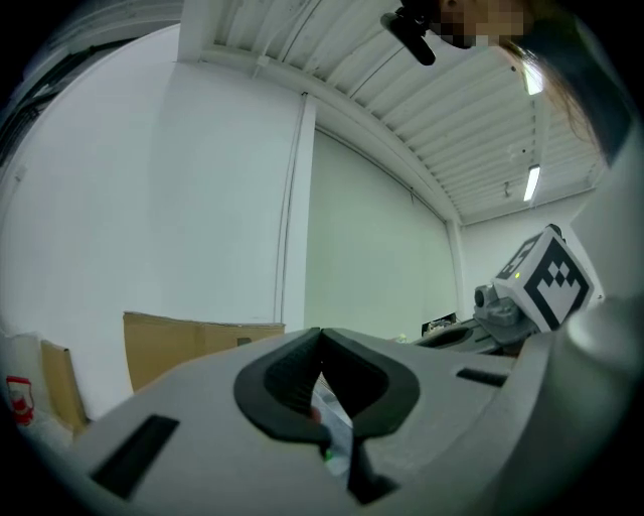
Give me the depth of the point at [377, 359]. Answer in centimetres.
Answer:
6.3 centimeters.
From where this photo was taken, how far away is the point at [272, 279], in centimetres?
Answer:
60.9 centimeters.
Out of the point at [267, 221] and the point at [437, 197], which one is the farther away?
Answer:
The point at [437, 197].
Depth to the point at [234, 218], please. Answer in centimetres.
Answer:
57.2 centimeters.
Which is closest to the camera between the point at [201, 279] and the point at [215, 136]?
Answer:
The point at [201, 279].
